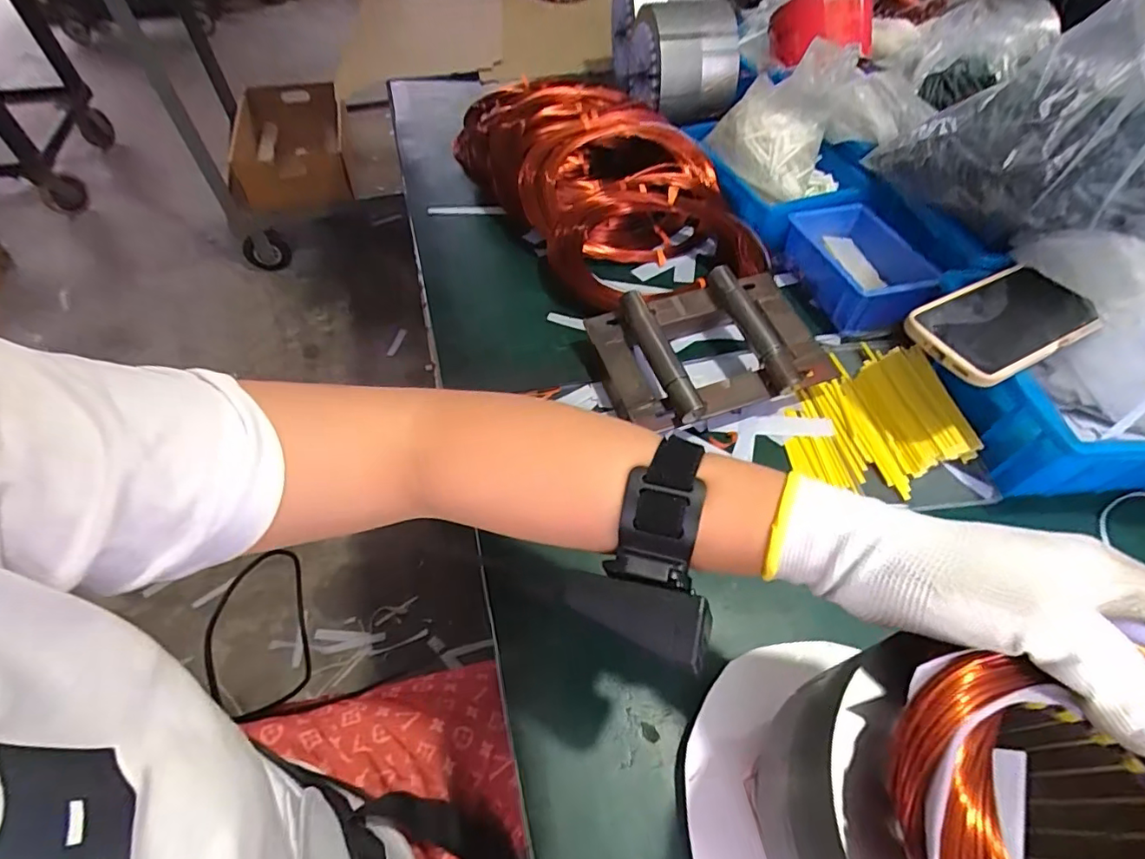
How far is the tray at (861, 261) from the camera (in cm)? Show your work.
Endpoints: (808, 210), (898, 324)
Physical size ≈ 15.0 cm
Size in the image = √((898 - 808)² + (324 - 210)²) = 145 px
Focal length ≈ 550 px
Depth = focal length · physical size / size in the image = 550 · 15.0 / 145 = 56.9 cm
